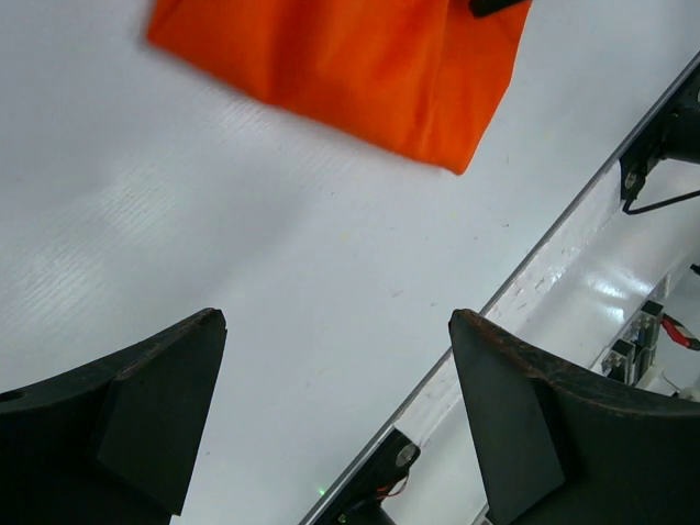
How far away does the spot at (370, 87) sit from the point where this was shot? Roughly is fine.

Around 232 mm

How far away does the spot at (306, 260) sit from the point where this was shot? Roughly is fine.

Around 276 mm

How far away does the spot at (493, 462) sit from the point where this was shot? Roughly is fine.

Around 107 mm

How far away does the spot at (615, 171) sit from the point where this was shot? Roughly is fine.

Around 516 mm

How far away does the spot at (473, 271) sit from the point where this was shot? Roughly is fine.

Around 411 mm

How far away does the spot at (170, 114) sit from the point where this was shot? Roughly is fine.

Around 194 mm

